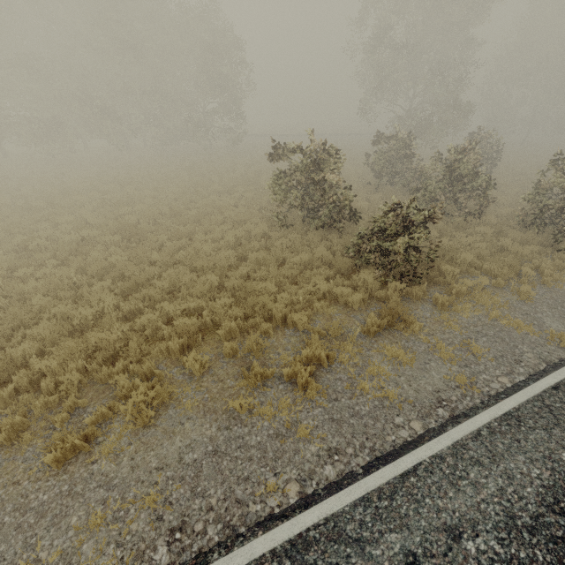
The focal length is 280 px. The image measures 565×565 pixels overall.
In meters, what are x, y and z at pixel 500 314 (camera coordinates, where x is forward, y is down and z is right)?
(7.32, 0.83, 5.66)

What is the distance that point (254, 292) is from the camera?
25.5 feet

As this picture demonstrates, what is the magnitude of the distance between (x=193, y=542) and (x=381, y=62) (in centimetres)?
3233

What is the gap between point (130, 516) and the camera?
374cm

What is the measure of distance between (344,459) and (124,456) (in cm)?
339

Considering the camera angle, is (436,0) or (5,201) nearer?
(5,201)

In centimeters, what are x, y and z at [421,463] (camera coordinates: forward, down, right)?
(417, 268, 205)

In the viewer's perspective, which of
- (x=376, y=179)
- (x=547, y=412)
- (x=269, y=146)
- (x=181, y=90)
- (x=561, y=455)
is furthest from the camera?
(x=269, y=146)

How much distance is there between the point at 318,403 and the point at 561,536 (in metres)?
3.34

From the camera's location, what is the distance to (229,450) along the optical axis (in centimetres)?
446

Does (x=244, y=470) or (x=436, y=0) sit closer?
(x=244, y=470)

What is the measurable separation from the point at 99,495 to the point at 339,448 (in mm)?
3516

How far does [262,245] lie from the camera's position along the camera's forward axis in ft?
36.1

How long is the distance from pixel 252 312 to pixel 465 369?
495 cm

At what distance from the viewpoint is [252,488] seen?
4.02 meters

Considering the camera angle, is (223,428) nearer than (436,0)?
Yes

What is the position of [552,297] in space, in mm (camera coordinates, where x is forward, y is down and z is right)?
(8164, 446, 7794)

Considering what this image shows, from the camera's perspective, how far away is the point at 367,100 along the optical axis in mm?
31062

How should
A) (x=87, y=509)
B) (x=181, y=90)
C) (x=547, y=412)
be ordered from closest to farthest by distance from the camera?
(x=87, y=509)
(x=547, y=412)
(x=181, y=90)

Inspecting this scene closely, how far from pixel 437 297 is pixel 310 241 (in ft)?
16.1

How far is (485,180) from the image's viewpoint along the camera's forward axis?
1209cm

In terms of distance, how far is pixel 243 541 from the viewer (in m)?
3.44

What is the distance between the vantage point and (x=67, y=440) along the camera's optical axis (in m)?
4.22
